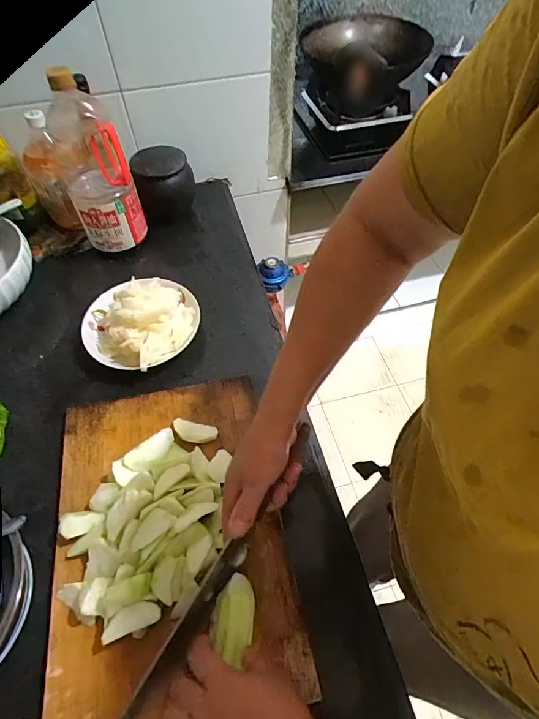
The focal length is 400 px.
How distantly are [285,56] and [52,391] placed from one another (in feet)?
2.304

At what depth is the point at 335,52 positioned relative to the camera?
1.013 m

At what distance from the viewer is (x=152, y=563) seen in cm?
42.5

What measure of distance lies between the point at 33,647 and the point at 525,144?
615 mm

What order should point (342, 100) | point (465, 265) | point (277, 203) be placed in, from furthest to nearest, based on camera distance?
point (342, 100)
point (277, 203)
point (465, 265)

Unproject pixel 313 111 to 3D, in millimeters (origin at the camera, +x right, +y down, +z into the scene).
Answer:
(120, -673, 1085)

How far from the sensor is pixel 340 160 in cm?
96.9

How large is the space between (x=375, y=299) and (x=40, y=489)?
0.486 meters

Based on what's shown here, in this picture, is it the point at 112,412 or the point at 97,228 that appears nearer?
the point at 112,412

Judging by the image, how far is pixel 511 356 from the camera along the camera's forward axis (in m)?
0.195

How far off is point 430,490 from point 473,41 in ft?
5.072

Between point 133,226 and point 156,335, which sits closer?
point 156,335

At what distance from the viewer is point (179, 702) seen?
32.9 centimetres

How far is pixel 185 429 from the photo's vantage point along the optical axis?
53.6 cm

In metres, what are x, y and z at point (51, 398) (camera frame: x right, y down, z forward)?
(-0.328, 0.058, 0.601)

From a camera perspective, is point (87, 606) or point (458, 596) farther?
point (87, 606)

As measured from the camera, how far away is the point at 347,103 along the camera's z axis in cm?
112.3

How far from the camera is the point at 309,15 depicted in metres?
1.019

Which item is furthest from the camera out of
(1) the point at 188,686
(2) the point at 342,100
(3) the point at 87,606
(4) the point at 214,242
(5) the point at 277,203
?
(2) the point at 342,100

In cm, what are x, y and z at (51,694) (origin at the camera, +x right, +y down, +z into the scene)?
(-21.1, 32.4, 38.8)

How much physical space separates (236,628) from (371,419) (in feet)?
3.607

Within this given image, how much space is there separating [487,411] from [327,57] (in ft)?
3.678

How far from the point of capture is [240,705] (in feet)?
1.004
